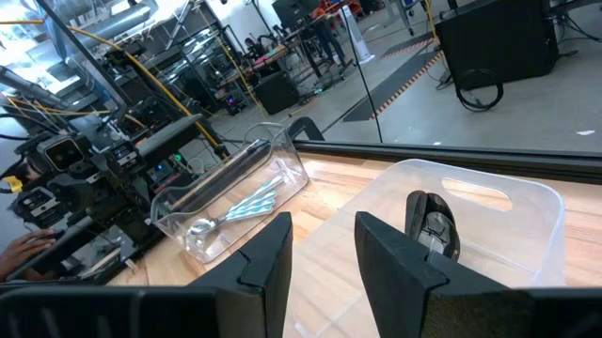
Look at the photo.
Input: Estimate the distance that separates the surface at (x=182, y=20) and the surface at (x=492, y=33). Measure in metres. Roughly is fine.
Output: 3.98 m
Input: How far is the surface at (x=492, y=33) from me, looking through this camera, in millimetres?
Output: 1947 mm
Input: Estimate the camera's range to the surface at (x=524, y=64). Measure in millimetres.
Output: 1947 mm
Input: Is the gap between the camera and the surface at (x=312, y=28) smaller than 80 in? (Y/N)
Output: N
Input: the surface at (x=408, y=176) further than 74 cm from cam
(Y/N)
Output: N
